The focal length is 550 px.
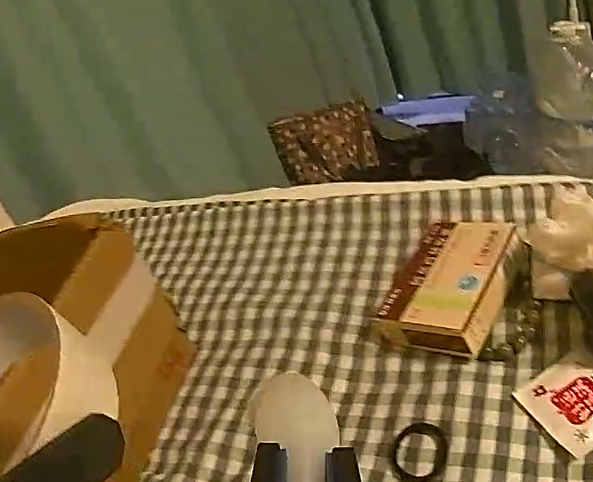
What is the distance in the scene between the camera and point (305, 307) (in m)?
0.429

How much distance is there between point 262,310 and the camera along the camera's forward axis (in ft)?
1.456

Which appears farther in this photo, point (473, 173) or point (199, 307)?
point (473, 173)

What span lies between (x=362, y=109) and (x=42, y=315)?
1640 mm

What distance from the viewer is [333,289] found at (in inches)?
17.26

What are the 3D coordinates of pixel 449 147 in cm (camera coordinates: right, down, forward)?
(45.4, -28.9, 158.8)

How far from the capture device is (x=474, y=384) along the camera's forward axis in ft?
1.051

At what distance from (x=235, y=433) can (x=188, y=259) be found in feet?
0.738

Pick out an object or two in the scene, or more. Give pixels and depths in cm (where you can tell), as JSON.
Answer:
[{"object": "small black ring", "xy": [420, 453]}, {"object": "box", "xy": [145, 337], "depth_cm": 37.2}, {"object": "red-printed sachet", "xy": [576, 404], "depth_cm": 28.2}, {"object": "roll", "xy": [74, 373], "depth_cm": 14.7}, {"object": "red-and-tan carton", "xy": [452, 288], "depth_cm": 34.9}]

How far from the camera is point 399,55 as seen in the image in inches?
76.66

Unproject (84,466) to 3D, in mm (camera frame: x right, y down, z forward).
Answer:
(-57, 58, 130)

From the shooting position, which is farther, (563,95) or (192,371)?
(563,95)

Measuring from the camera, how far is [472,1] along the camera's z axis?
172.9 cm

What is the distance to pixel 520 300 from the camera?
36.3cm

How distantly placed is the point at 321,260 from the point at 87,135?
671mm

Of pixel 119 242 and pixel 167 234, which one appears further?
pixel 167 234

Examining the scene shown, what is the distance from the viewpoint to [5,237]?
410 millimetres

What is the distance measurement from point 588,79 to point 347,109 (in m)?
0.752
